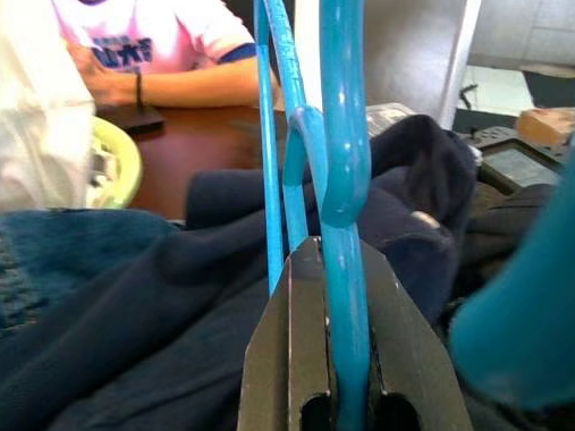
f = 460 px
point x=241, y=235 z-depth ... 0.23m
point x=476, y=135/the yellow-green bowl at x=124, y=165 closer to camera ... The yellow-green bowl at x=124, y=165
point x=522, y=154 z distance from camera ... 0.52m
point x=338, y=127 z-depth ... 0.06m
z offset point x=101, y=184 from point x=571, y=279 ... 0.29m
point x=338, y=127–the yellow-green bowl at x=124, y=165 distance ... 0.34m
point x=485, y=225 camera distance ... 0.27m
